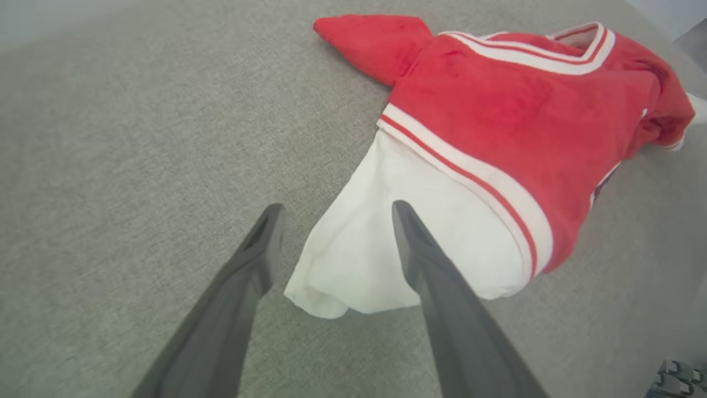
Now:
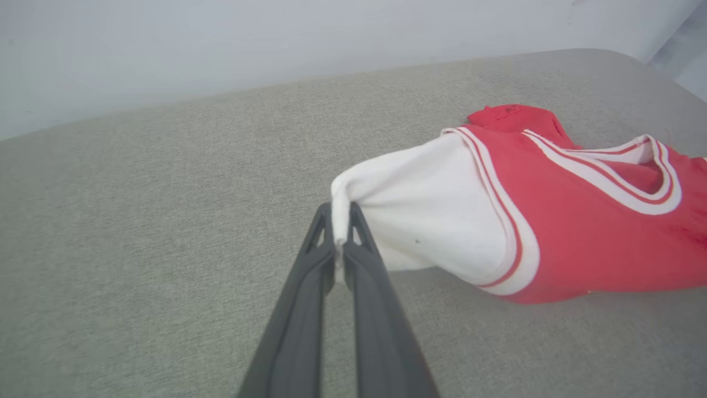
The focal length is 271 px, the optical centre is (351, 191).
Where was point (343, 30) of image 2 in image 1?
out of view
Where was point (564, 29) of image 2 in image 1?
out of view
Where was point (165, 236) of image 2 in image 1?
out of view
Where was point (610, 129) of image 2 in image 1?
[488, 22]
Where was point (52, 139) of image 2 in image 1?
out of view
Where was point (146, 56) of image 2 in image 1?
out of view
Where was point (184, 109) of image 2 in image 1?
out of view
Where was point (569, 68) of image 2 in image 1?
out of view
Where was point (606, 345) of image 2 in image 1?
[496, 310]
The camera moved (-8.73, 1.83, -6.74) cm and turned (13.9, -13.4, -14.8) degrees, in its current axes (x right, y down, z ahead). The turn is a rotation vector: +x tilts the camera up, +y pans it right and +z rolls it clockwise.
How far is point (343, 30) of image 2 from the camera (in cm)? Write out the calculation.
Match in image 1: out of view, so can't triangulate
Depth ~ 48.2 cm
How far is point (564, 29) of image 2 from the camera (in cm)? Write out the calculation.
Match in image 1: out of view, so can't triangulate
Depth ~ 62.5 cm
